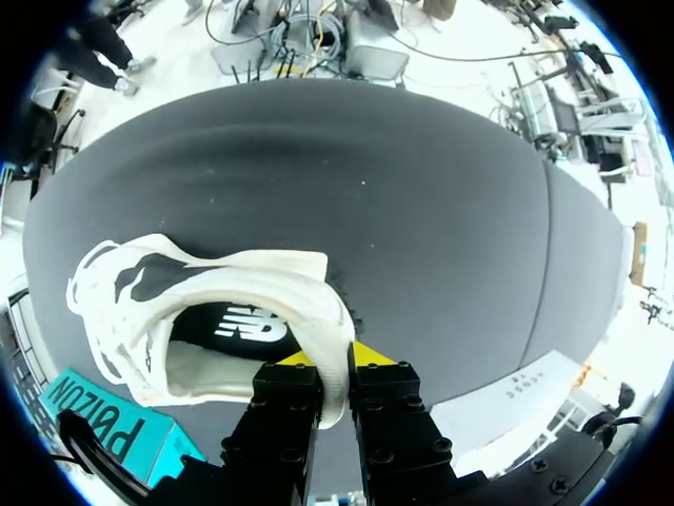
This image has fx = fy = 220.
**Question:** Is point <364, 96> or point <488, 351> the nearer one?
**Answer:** It's point <364, 96>.

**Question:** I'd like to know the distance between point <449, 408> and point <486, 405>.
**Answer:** roughly 0.06 m

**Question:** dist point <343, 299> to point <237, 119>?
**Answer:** Looks like 0.19 m.

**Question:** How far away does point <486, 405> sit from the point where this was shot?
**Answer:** Looks like 0.23 m.

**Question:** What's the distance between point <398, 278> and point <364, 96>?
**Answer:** Straight line: 0.18 m.

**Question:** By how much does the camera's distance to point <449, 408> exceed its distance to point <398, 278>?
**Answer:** by 0.04 m

